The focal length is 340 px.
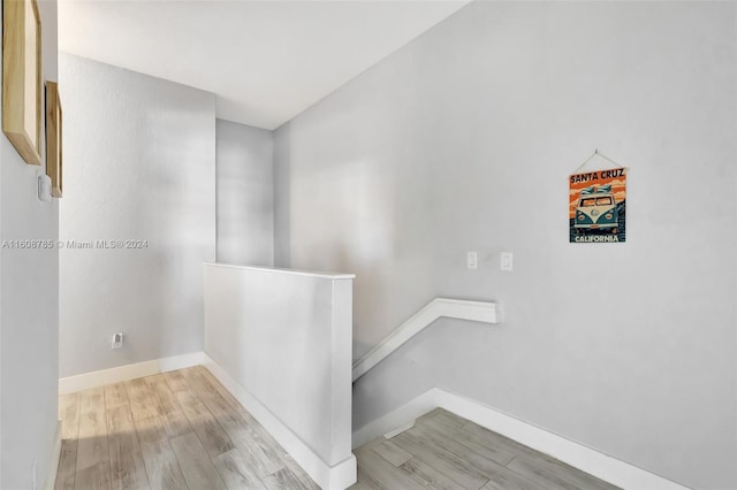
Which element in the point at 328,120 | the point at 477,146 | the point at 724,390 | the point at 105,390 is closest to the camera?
the point at 724,390

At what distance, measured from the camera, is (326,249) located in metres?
3.74

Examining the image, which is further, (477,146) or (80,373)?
(80,373)

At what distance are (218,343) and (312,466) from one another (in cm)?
174

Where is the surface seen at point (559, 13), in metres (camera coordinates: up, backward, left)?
(1.28, -1.86, -1.05)

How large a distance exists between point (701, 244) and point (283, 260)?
4033 mm

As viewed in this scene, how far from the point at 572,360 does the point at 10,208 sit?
2.38 meters

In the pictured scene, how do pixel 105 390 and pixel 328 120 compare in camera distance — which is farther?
pixel 328 120

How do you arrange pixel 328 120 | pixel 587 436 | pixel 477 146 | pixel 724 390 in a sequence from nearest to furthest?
pixel 724 390
pixel 587 436
pixel 477 146
pixel 328 120

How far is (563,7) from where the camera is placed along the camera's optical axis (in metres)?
1.84

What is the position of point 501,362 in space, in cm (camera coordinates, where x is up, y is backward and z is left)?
(-74, -210, -83)

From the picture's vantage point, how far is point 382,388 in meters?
2.98

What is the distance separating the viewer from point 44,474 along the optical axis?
4.66 ft

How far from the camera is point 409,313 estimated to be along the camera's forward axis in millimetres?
2738

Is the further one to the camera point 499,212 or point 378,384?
point 378,384

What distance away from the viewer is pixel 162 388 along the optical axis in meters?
2.86

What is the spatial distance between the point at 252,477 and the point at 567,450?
1.66 m

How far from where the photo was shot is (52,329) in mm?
1661

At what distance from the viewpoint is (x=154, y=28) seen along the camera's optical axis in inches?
102

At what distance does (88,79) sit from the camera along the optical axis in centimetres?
295

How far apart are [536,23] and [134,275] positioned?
3.74 meters

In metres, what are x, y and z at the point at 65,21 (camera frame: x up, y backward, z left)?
(1.65, -2.48, 2.24)

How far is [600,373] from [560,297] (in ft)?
1.35
